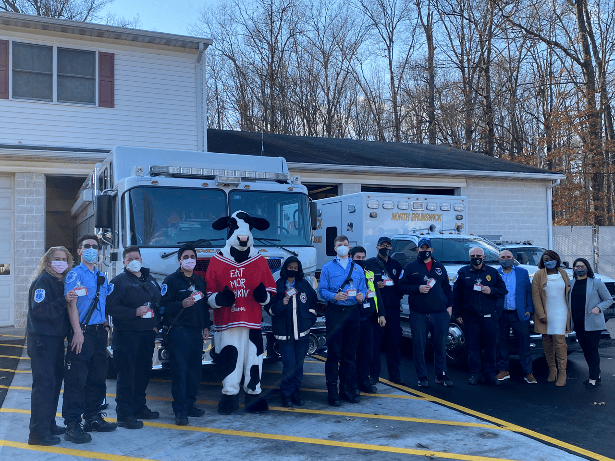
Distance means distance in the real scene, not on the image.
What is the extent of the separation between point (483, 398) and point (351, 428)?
81.7 inches

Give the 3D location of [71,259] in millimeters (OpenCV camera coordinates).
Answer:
(-2347, 285, 5402)

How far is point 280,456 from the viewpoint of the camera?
477 cm

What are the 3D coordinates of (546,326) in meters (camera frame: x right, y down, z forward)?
(3.22, 1.30, 7.31)

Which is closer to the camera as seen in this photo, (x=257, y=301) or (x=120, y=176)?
(x=257, y=301)

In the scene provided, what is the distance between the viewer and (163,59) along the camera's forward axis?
553 inches

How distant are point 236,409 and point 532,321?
458cm

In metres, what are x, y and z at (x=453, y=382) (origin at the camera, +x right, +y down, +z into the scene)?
(2.05, 2.13, 7.62)

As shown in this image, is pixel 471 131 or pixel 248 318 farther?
pixel 471 131

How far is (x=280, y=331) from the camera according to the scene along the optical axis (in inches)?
246

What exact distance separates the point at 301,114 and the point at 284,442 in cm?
2727

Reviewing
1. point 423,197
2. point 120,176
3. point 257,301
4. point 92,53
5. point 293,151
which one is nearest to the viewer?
point 257,301

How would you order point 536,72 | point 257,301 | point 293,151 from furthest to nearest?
point 536,72
point 293,151
point 257,301

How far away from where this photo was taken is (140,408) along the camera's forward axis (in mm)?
5820

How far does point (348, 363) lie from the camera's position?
6.50 meters

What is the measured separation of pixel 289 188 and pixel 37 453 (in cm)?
422

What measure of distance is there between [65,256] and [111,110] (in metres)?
9.19

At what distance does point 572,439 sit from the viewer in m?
5.21

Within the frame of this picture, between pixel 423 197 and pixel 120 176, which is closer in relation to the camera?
pixel 120 176

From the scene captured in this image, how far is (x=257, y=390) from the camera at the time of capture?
240 inches

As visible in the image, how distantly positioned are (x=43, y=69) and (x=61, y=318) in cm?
1010

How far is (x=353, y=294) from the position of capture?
21.3 feet

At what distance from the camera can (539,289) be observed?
7398 millimetres
